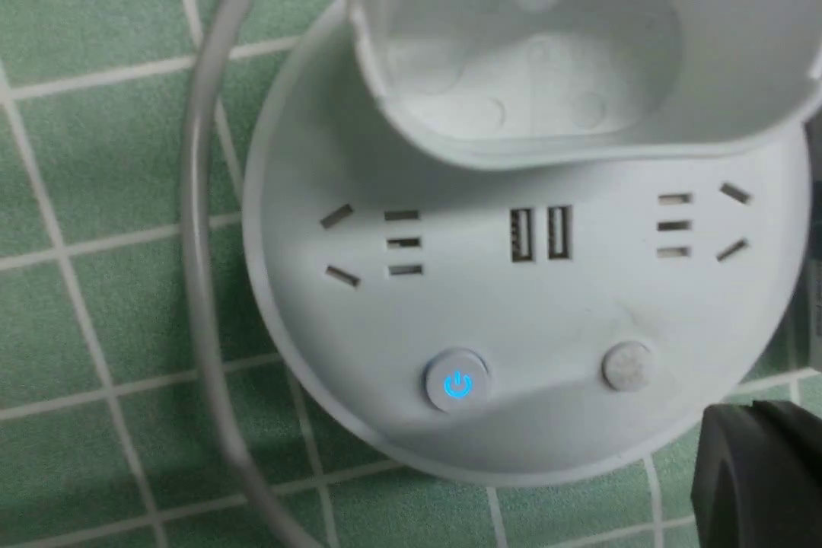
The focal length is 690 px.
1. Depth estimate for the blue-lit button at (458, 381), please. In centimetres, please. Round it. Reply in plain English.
In camera coordinates, the blue-lit button at (458, 381) has a depth of 16 centimetres.
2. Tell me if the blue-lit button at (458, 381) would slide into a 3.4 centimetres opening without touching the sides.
yes
